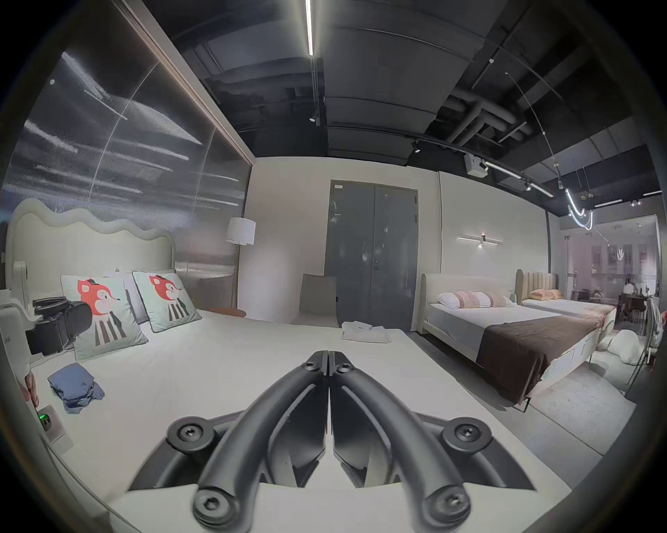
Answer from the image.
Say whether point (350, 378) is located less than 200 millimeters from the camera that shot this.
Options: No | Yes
Yes

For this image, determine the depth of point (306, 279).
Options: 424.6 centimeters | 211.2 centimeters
211.2 centimeters

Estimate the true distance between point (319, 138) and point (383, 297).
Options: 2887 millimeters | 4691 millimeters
2887 millimeters

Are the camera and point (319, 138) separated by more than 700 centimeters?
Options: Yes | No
No

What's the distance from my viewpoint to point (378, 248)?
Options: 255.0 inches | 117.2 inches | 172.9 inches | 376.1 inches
117.2 inches

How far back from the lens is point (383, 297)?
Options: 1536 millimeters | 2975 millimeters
2975 millimeters

